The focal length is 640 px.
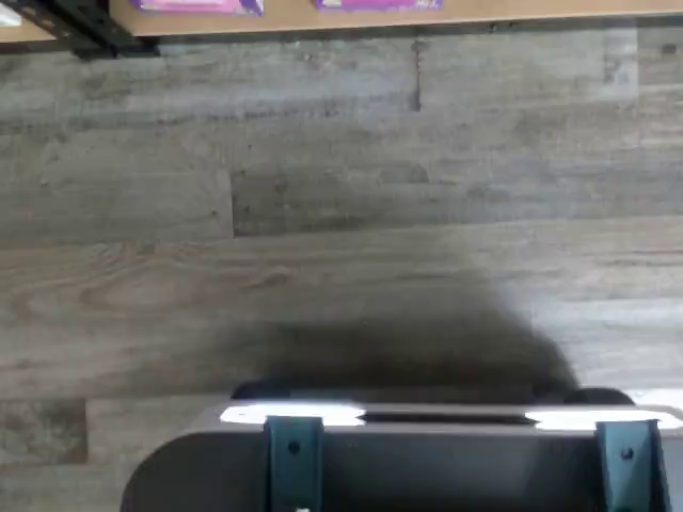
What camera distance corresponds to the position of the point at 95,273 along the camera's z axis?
824 millimetres

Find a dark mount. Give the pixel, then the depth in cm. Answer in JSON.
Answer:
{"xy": [295, 467], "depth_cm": 46.2}

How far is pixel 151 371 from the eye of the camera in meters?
0.825

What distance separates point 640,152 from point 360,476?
549mm

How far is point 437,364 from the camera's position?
0.805 meters

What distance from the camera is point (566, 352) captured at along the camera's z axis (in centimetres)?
79.7

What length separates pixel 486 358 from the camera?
0.802m

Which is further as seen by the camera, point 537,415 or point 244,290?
point 244,290

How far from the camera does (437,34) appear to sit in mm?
794

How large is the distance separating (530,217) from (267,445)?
0.473m

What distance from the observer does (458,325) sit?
80.2 centimetres

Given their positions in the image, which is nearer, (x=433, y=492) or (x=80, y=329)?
(x=433, y=492)

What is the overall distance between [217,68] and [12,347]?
17.39 inches

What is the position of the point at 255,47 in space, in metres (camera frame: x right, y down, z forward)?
(-0.118, -0.274, 0.806)

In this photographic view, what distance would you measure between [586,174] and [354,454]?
0.491m

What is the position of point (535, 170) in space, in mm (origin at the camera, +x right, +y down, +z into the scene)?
(227, -120, 793)

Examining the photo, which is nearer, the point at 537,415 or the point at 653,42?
the point at 537,415

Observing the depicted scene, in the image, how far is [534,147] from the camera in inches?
31.18
